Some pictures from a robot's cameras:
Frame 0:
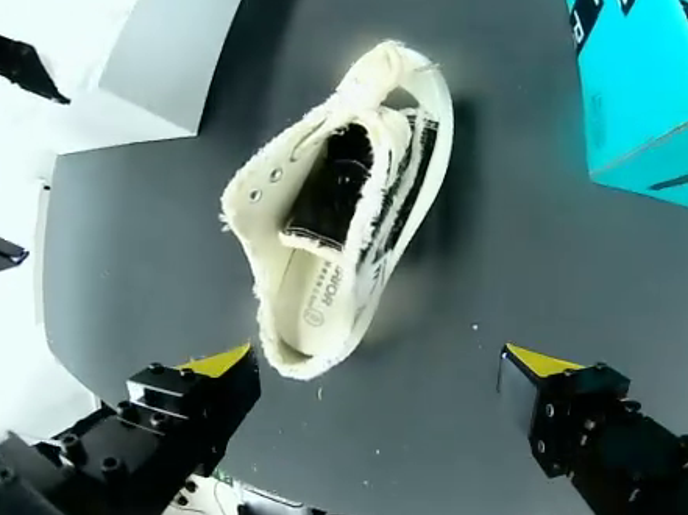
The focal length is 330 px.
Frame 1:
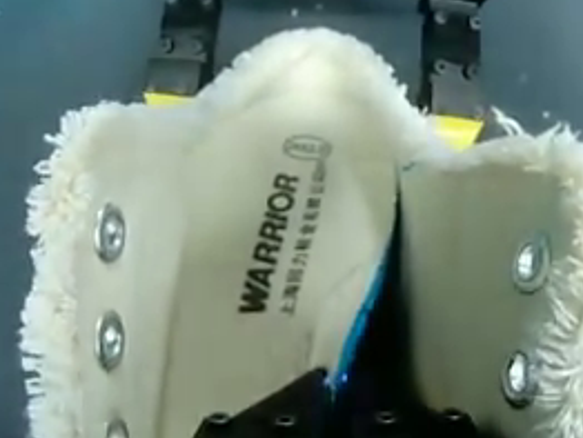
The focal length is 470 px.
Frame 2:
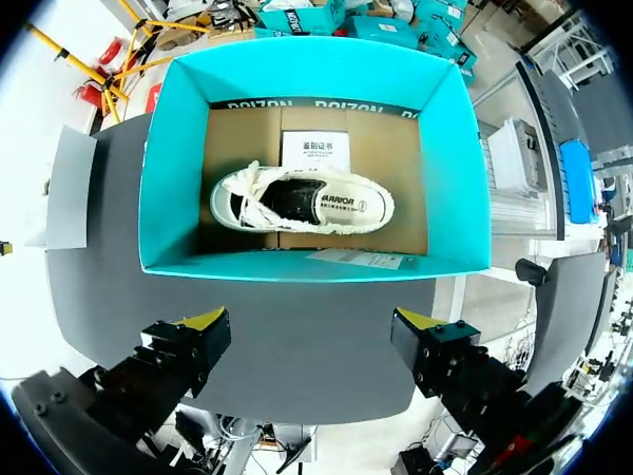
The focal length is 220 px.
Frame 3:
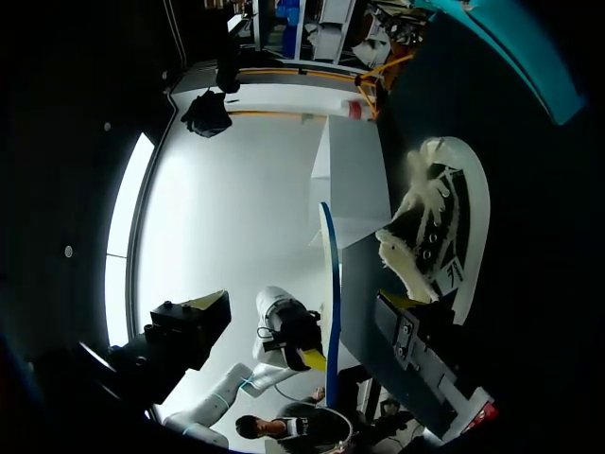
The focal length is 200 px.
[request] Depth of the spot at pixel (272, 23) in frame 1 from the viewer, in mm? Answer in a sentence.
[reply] I'd say 239 millimeters.
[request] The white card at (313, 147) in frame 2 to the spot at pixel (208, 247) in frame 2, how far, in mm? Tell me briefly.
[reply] Approximately 242 millimeters.
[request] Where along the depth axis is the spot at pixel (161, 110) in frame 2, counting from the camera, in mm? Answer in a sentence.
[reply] It's roughly 196 millimeters from the lens.
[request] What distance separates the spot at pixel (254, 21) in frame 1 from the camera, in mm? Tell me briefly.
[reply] Looks like 239 millimeters.
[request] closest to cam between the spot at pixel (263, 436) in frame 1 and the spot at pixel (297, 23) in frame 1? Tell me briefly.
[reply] Looks like the spot at pixel (263, 436) in frame 1.
